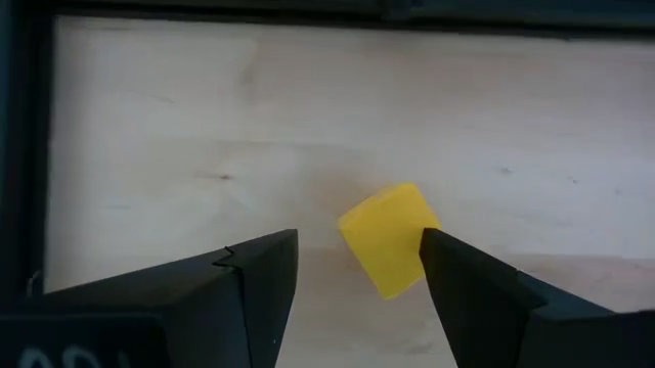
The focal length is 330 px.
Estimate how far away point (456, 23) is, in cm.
13.7
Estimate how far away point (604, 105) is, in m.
0.14
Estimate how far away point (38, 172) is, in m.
0.13
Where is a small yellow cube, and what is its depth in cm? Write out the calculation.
Position in the image: (384, 250)
Endpoints: (359, 261), (433, 212)
Apparent size = √((433 − 359)² + (261 − 212)²) = 89 px
True size ≈ 3.1 cm
Distance = focal length × true size / apparent size = 330 × 3.1 / 89 = 11.5 cm
